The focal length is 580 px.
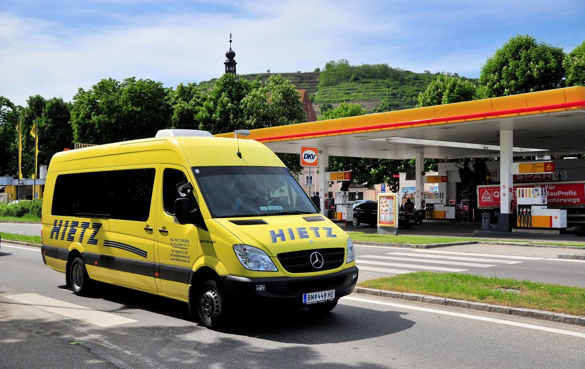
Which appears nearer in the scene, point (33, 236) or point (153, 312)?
point (153, 312)

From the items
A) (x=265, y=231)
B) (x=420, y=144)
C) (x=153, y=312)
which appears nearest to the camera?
(x=265, y=231)

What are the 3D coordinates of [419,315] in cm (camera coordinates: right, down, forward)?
(178, 183, 816)

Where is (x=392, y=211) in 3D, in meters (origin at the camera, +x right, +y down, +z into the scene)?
(4.12, 1.10, 24.11)

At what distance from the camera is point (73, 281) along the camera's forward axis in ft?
33.9

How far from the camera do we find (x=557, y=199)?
1024 inches

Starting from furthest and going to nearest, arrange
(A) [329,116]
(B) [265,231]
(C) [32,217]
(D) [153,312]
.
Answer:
(A) [329,116] > (C) [32,217] > (D) [153,312] > (B) [265,231]

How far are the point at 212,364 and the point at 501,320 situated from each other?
4.10m

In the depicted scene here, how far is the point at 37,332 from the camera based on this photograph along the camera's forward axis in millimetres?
6953

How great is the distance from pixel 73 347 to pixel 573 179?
35.7 metres

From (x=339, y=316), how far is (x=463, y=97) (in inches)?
1662

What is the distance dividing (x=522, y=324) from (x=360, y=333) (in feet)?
7.12

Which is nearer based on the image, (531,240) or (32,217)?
(531,240)

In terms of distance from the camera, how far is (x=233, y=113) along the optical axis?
5112 cm

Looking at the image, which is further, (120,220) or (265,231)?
(120,220)

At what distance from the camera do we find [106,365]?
5656 millimetres

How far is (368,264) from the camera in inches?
563

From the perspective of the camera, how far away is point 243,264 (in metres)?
6.77

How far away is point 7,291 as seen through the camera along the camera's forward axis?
34.2ft

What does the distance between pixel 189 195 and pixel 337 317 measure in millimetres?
2597

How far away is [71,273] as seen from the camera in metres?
10.4

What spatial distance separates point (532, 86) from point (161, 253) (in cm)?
4031

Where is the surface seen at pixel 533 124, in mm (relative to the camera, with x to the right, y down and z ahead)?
(10147, -2534, 24500)
